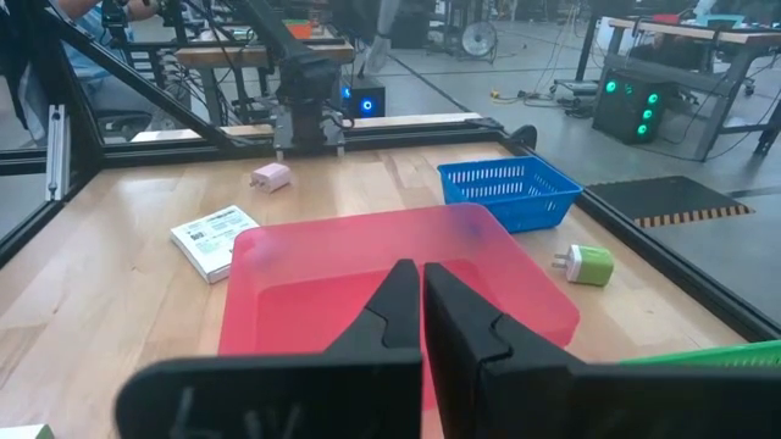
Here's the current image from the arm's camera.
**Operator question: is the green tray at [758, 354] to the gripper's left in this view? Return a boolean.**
false

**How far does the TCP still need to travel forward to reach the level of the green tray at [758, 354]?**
The green tray at [758, 354] lies ahead of the gripper tips, along the gripper axis, by 13.4 cm.

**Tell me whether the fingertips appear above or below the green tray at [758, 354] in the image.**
The fingertips appear above the green tray at [758, 354] in the image.

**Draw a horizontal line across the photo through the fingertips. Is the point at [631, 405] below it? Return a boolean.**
True.

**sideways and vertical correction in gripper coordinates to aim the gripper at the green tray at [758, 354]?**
To line the gripper up with the green tray at [758, 354] in its own frame, it should move 25.2 cm right and 13.5 cm down.

